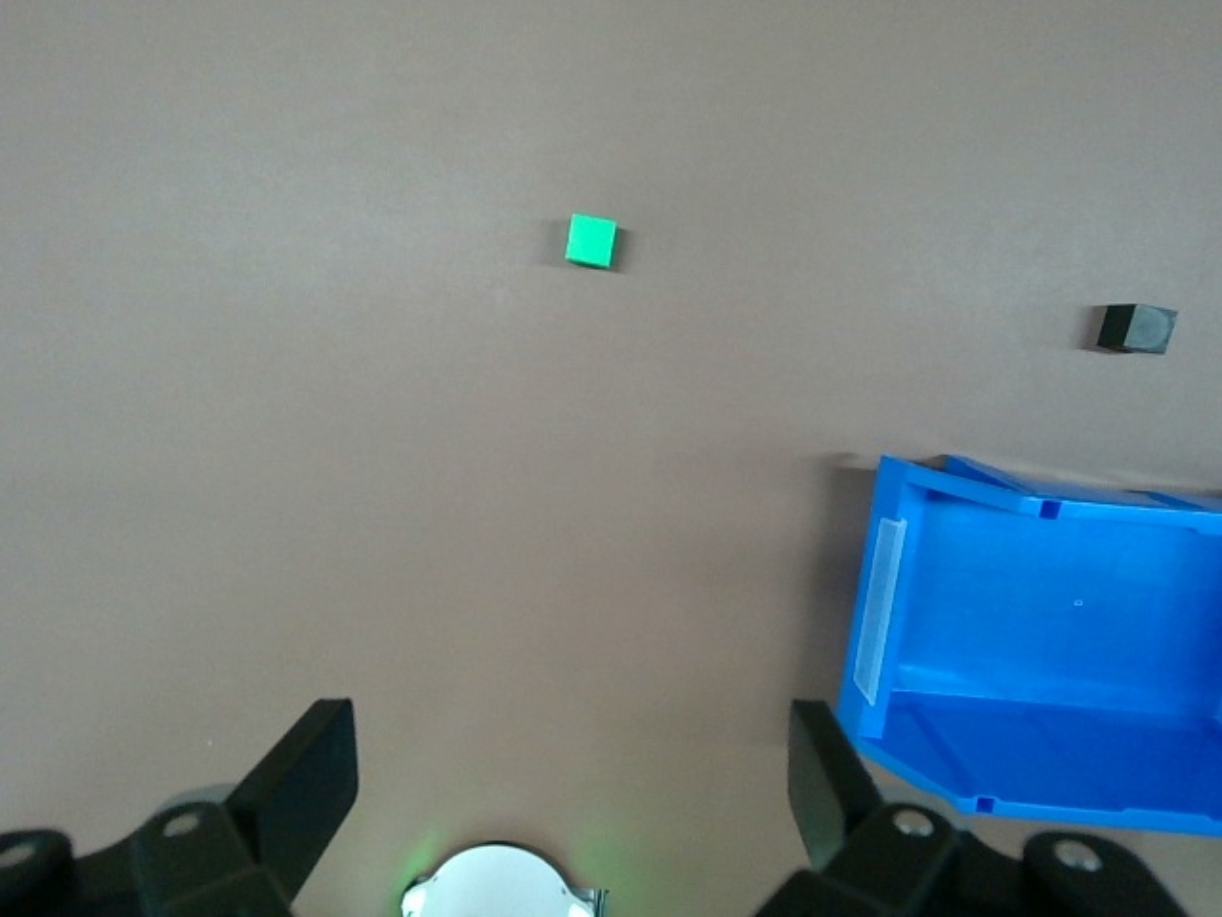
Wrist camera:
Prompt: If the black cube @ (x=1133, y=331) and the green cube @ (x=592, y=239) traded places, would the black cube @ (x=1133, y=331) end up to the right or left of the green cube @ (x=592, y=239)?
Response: Left

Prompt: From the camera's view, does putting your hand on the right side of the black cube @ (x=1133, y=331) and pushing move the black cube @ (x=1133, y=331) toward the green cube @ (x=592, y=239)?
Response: Yes

